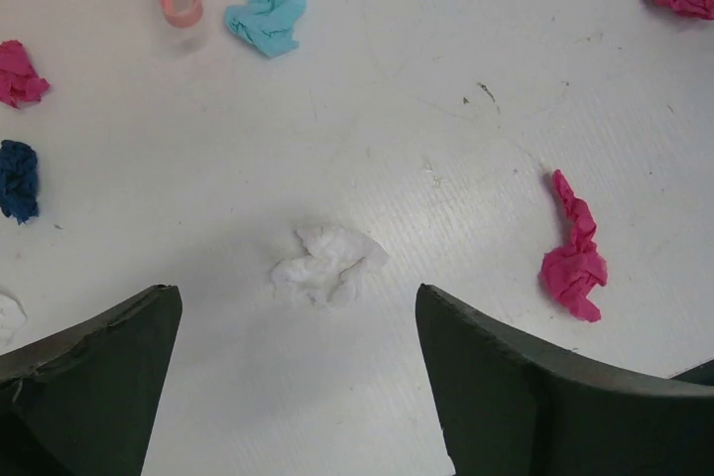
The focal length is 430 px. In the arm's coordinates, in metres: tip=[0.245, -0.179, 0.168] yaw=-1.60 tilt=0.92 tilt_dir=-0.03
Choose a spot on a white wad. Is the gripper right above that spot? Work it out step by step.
White wad: pixel (327, 263)
Going straight down, the gripper lands at: (297, 278)
Gap right in the image ≈ 0.021 m
Gap up in the image ≈ 0.011 m
Image right, in the arm's axes = (cos(yaw), sin(yaw)) = (cos(-1.60), sin(-1.60)) = (-0.029, -1.000)
Image up, in the arm's axes = (-sin(yaw), cos(yaw)) = (1.000, -0.029)
Move = gap right · image right + gap up · image up = 0.021 · (-0.029, -1.000) + 0.011 · (1.000, -0.029) = (0.010, -0.021) m
Target = tip + move = (0.245, -0.179) + (0.010, -0.021) = (0.255, -0.200) m
Distance to move = √(0.010² + (-0.021)²) = 0.023 m
Lined up (within 0.02 m)? 0.023 ≥ 0.02, so no
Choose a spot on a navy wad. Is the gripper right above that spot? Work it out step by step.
Navy wad: pixel (18, 178)
Going straight down, the gripper lands at: (297, 278)
Gap right in the image ≈ -0.198 m
Gap up in the image ≈ 0.068 m
Image right, in the arm's axes = (cos(yaw), sin(yaw)) = (cos(-1.60), sin(-1.60)) = (-0.029, -1.000)
Image up, in the arm's axes = (-sin(yaw), cos(yaw)) = (1.000, -0.029)
Move = gap right · image right + gap up · image up = -0.198 · (-0.029, -1.000) + 0.068 · (1.000, -0.029) = (0.074, 0.196) m
Target = tip + move = (0.245, -0.179) + (0.074, 0.196) = (0.319, 0.017) m
Distance to move = √(0.074² + 0.196²) = 0.210 m
Lined up (within 0.02 m)? 0.210 ≥ 0.02, so no
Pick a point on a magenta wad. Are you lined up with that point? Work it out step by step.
Magenta wad: pixel (9, 73)
Going straight down, the gripper lands at: (297, 278)
Gap right in the image ≈ -0.206 m
Gap up in the image ≈ 0.144 m
Image right, in the arm's axes = (cos(yaw), sin(yaw)) = (cos(-1.60), sin(-1.60)) = (-0.029, -1.000)
Image up, in the arm's axes = (-sin(yaw), cos(yaw)) = (1.000, -0.029)
Move = gap right · image right + gap up · image up = -0.206 · (-0.029, -1.000) + 0.144 · (1.000, -0.029) = (0.150, 0.202) m
Target = tip + move = (0.245, -0.179) + (0.150, 0.202) = (0.395, 0.023) m
Distance to move = √(0.150² + 0.202²) = 0.252 m
Lined up (within 0.02 m)? 0.252 ≥ 0.02, so no
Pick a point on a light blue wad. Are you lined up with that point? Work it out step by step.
Light blue wad: pixel (267, 22)
Going straight down, the gripper lands at: (297, 278)
Gap right in the image ≈ -0.022 m
Gap up in the image ≈ 0.181 m
Image right, in the arm's axes = (cos(yaw), sin(yaw)) = (cos(-1.60), sin(-1.60)) = (-0.029, -1.000)
Image up, in the arm's axes = (-sin(yaw), cos(yaw)) = (1.000, -0.029)
Move = gap right · image right + gap up · image up = -0.022 · (-0.029, -1.000) + 0.181 · (1.000, -0.029) = (0.182, 0.017) m
Target = tip + move = (0.245, -0.179) + (0.182, 0.017) = (0.427, -0.162) m
Distance to move = √(0.182² + 0.017²) = 0.183 m
Lined up (within 0.02 m)? 0.183 ≥ 0.02, so no
